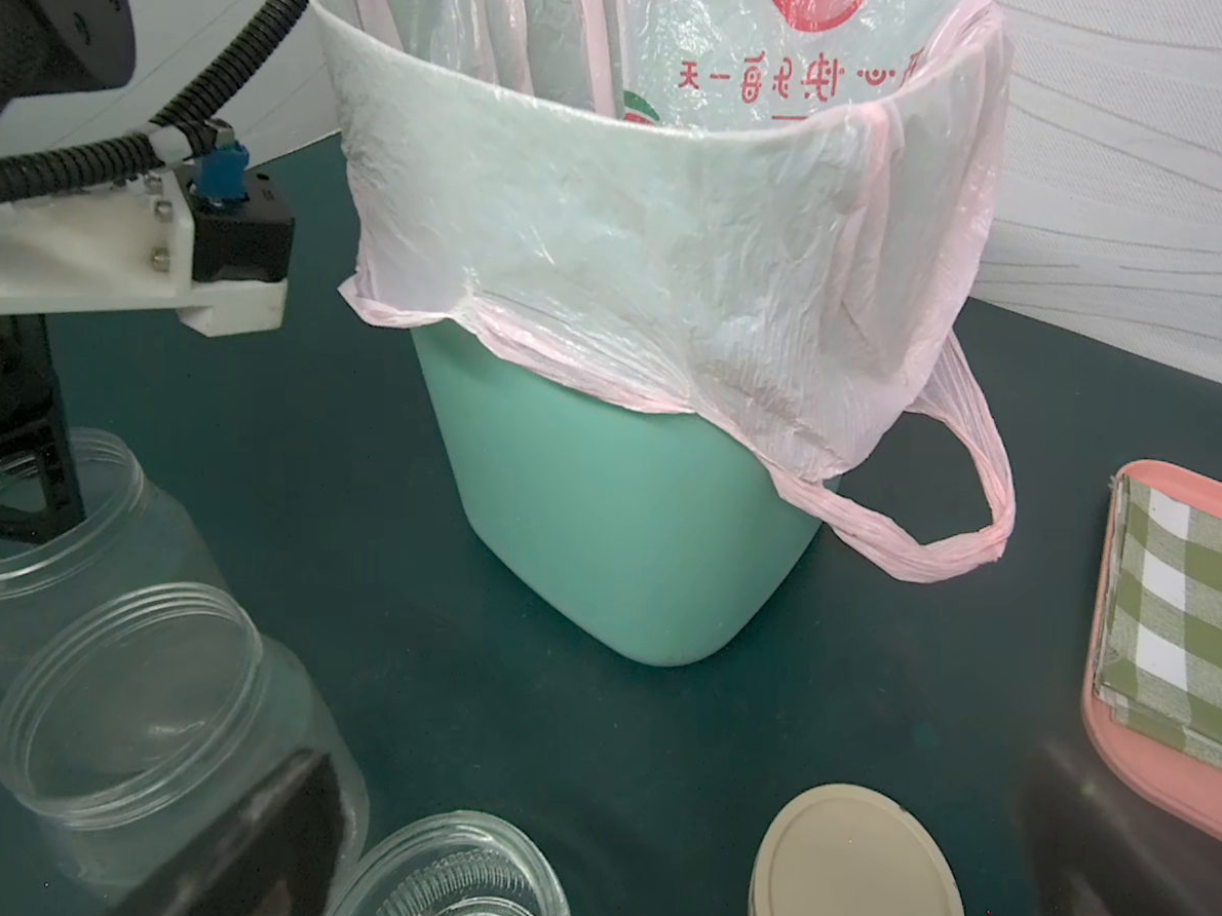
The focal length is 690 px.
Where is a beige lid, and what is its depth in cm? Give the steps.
Position in the image: (854, 904)
Edge pixels: (748, 905), (962, 905)
Apparent size = 962 - 748 = 214 px
True size: about 8.3 cm
Distance from the camera = focal length * true size / apparent size = 690 * 8.3 / 214 = 26.8 cm
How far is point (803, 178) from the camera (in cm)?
17.4
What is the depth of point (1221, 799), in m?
0.314
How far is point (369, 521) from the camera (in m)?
0.405
